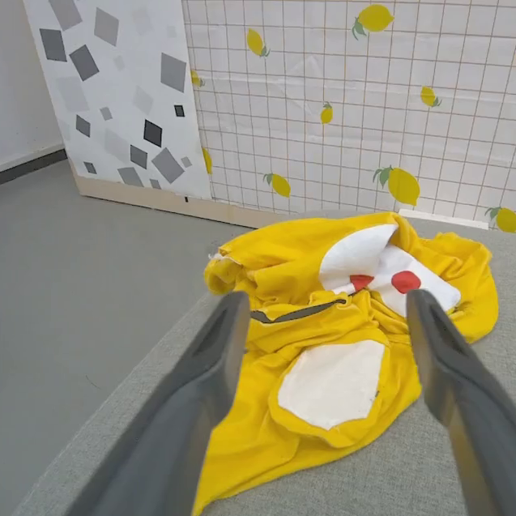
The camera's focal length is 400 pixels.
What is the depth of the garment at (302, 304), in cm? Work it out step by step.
Real size ≈ 18.2 cm
Endpoints: (268, 227), (366, 445)
Size in the image = sqrt((366 - 268)^2 + (445 - 227)^2) = 239 px
Distance from the camera = focal length * real size / size in the image = 400 * 18.2 / 239 = 30.5 cm
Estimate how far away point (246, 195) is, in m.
1.18
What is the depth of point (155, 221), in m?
1.33
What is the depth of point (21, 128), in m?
1.57
